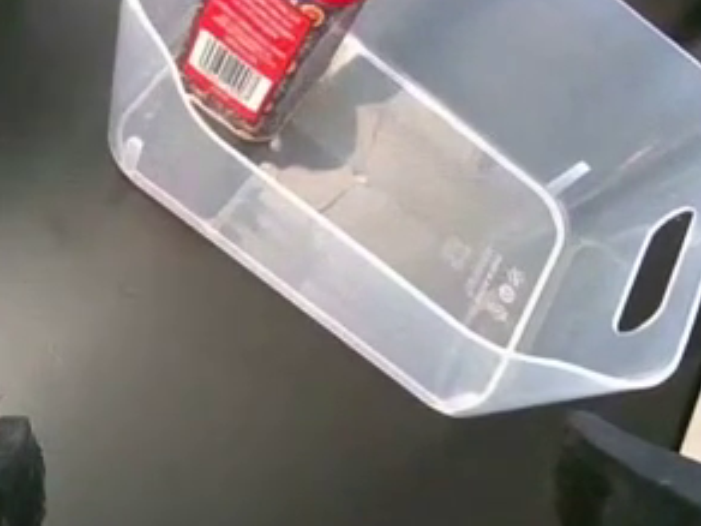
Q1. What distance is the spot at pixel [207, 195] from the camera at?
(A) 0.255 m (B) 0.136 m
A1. (A) 0.255 m

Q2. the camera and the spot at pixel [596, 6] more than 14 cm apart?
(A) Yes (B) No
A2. (A) Yes

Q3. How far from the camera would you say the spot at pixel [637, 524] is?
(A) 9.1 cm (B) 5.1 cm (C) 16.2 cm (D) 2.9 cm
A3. (A) 9.1 cm

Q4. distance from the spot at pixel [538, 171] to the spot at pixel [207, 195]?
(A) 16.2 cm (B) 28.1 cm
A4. (A) 16.2 cm

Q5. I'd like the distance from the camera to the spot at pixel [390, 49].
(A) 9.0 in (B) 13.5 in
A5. (B) 13.5 in

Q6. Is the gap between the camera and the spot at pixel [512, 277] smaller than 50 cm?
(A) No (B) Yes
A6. (B) Yes

